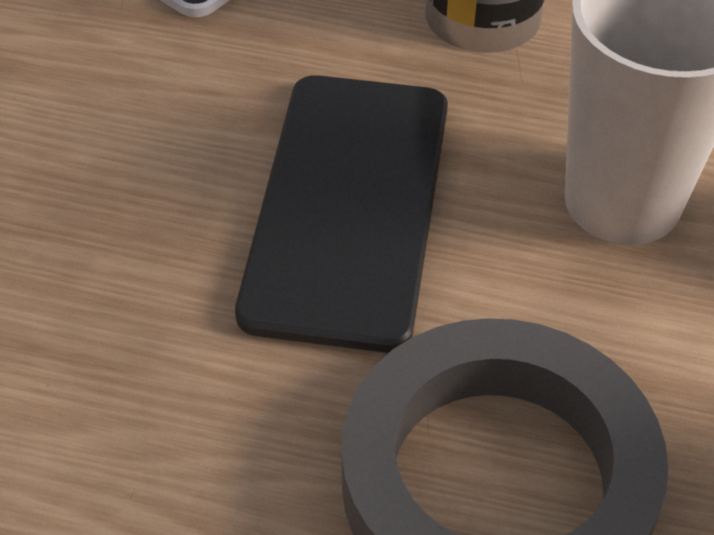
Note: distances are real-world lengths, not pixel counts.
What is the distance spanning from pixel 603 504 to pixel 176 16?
0.328 m

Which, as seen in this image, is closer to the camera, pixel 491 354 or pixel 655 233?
pixel 491 354

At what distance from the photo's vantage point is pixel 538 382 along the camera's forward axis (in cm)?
48.6

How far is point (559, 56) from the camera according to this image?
621mm

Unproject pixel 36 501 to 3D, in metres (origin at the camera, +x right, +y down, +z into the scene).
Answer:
(-0.115, 0.084, 0.469)

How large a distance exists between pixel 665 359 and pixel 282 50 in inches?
9.31

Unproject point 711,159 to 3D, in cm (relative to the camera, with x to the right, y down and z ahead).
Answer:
(15.6, -4.8, 57.9)

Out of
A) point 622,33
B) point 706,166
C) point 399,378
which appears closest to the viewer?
point 399,378

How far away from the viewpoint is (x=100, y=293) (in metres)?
0.529

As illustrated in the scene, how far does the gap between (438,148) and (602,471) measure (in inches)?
6.59

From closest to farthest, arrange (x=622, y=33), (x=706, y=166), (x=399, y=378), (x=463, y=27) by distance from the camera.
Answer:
(x=399, y=378), (x=622, y=33), (x=706, y=166), (x=463, y=27)

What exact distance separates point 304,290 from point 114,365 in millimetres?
79

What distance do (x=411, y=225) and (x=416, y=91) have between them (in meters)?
0.080

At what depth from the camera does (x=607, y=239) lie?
0.548 metres

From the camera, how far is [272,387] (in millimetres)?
501

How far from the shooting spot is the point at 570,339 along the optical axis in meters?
0.486

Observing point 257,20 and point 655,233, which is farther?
point 257,20

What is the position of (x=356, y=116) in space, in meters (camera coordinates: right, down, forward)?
(0.000, -0.067, 0.583)

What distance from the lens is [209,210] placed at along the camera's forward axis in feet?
1.829

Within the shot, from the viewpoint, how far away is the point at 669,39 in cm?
52.7

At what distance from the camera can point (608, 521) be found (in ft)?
1.439

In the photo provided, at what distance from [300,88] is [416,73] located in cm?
5.7
